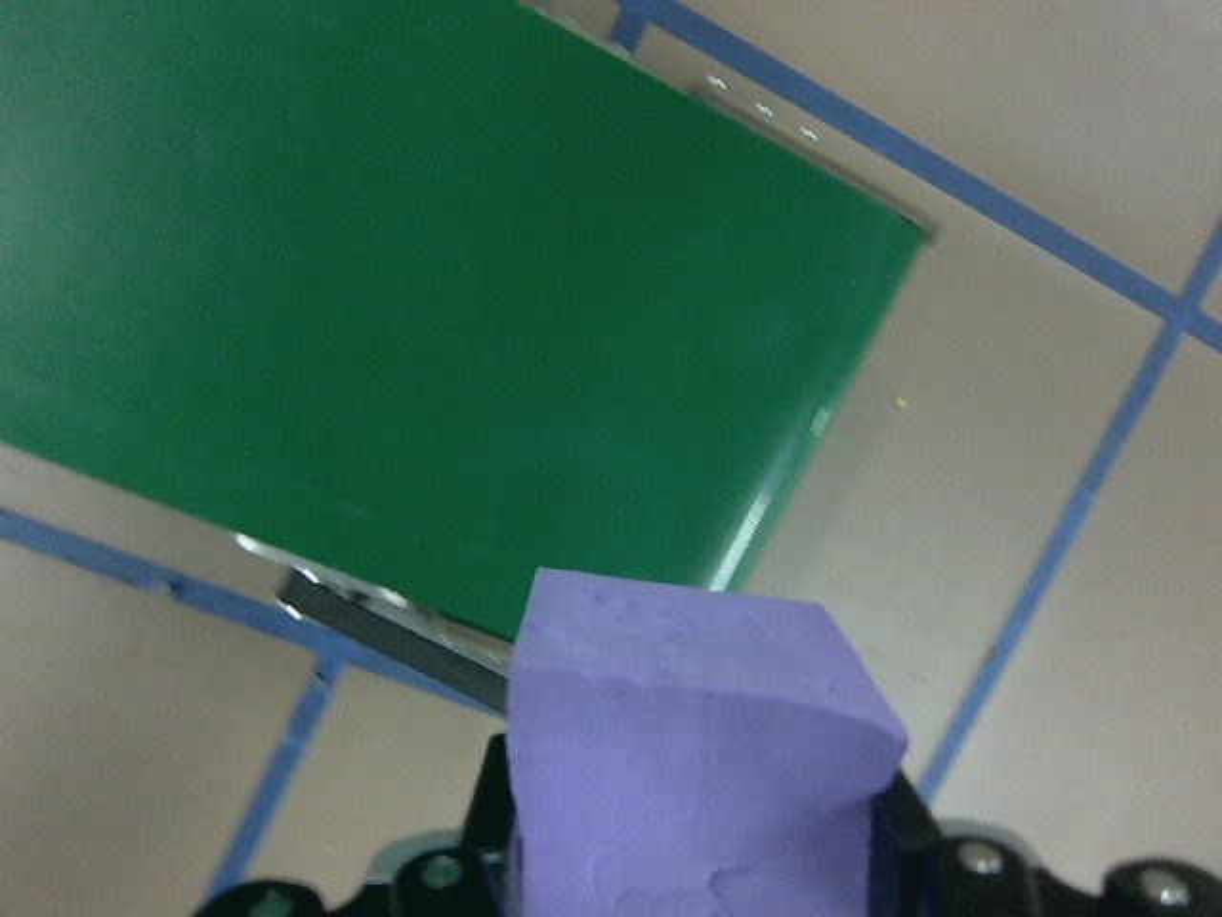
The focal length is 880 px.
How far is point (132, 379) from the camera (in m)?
0.212
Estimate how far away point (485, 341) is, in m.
0.220
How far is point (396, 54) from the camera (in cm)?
20.6
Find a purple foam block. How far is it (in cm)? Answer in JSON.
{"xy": [707, 740], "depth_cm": 12.8}
